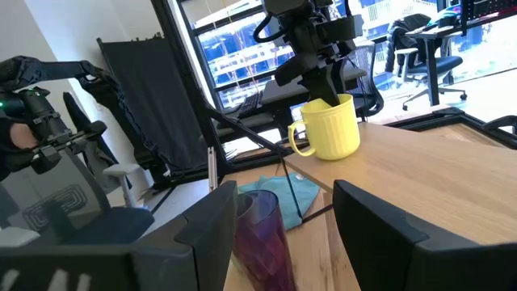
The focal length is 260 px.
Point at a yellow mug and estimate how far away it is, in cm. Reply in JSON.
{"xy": [329, 121], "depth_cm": 40.4}
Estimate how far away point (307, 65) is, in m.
0.380
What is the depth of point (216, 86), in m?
4.162
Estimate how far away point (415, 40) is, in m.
2.941
